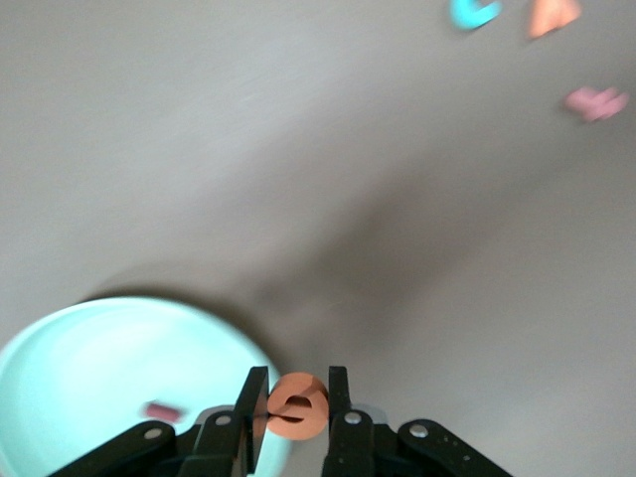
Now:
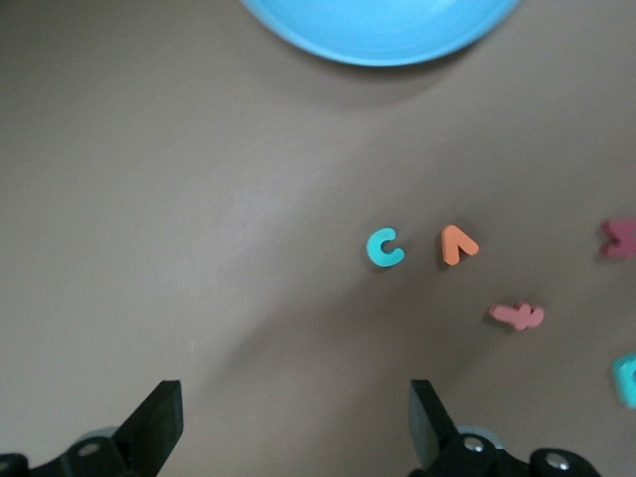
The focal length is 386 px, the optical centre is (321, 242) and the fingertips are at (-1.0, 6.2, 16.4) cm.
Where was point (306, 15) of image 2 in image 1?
out of view
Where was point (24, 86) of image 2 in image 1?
out of view
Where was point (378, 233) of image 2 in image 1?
out of view
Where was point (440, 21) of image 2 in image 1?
out of view
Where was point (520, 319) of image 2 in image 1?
[599, 105]
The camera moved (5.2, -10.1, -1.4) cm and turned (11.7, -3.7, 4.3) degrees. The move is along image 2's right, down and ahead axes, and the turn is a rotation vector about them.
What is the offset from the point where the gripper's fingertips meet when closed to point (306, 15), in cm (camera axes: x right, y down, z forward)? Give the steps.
Same point in image 1: out of view, so can't triangulate
Depth by eye ≈ 22.9 cm
Right of the camera = (x - centre x) · depth / focal length = (306 - 321) · 22.9 / 386 = -0.9 cm
Down from the camera = (y - centre y) · depth / focal length = (15 - 242) · 22.9 / 386 = -13.5 cm
From the fingertips = (right, down, depth) - fingertips = (-0.9, -13.5, 22.9) - (-1.0, 6.2, 16.4) = (0.1, -19.7, 6.5) cm
Between the fingers? no
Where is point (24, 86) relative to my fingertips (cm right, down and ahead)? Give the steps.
Same point in image 1: out of view, so can't triangulate
Depth by eye ≈ 24.5 cm
Right of the camera ≈ -19.0 cm
Down from the camera ≈ -10.0 cm
From the fingertips = (right, down, depth) - fingertips = (-19.0, -10.0, 24.5) - (-1.0, 6.2, 16.4) = (-18.0, -16.2, 8.1) cm
Between the fingers? no
